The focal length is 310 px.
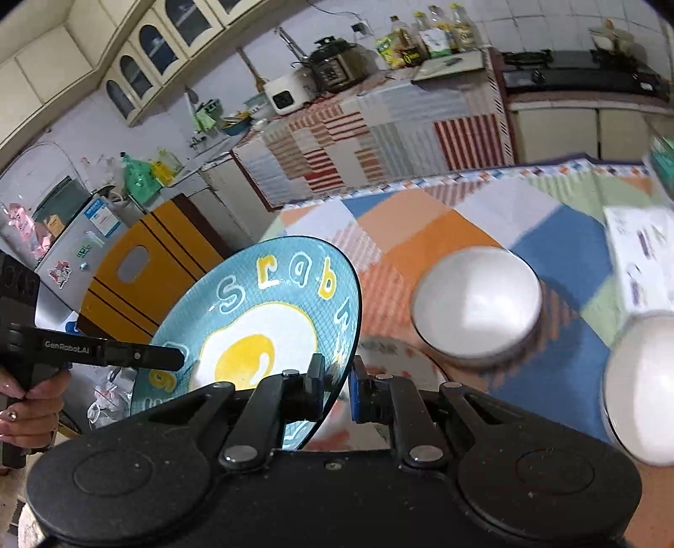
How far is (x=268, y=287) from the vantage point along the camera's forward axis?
8.93 inches

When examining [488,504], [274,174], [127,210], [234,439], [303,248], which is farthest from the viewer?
[127,210]

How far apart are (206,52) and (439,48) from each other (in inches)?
50.27

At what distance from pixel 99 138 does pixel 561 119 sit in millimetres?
2808

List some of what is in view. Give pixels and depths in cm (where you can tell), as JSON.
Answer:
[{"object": "white box", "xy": [640, 253]}, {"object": "pale plate", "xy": [400, 358], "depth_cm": 28.2}, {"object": "blue plate", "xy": [270, 312], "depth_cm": 21.7}, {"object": "wooden chair", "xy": [139, 274], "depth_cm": 63.5}]

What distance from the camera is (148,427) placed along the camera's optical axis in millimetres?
60

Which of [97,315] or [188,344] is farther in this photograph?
[97,315]

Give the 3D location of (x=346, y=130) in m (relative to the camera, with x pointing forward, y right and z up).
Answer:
(1.223, 0.058, 0.695)

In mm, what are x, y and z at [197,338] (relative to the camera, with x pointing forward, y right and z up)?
(232, -107, -36)

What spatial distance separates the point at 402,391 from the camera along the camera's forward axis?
0.292ft

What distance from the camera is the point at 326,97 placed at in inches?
51.78

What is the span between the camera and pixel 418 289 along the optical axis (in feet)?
0.963

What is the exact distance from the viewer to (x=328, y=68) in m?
1.181

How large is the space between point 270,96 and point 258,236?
99.5 centimetres

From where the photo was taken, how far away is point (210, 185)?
6.142 ft

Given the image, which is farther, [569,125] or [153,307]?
[569,125]

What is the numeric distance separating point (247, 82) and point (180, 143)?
0.922 m

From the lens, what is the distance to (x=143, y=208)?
6.768 ft
